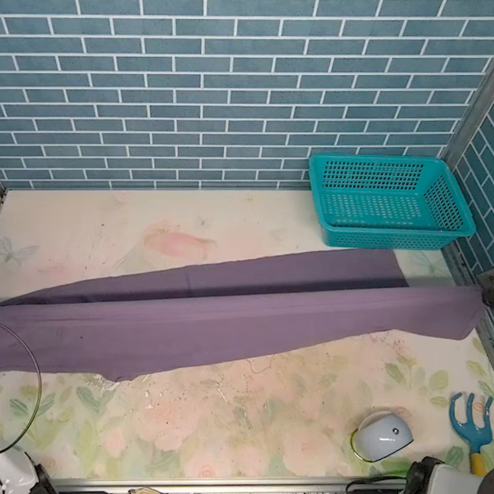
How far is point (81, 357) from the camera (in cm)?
90.8
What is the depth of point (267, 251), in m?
1.109
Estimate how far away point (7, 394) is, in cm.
89.5
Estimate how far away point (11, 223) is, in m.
1.170
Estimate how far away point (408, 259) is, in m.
1.109
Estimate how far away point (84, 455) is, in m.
0.814
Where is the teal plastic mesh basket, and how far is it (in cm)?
(358, 201), 122.5 cm
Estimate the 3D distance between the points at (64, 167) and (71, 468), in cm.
72.2
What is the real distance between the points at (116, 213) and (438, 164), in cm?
83.6
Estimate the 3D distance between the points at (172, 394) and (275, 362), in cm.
21.8
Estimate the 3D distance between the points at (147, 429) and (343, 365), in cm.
40.7
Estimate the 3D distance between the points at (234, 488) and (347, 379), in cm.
30.7
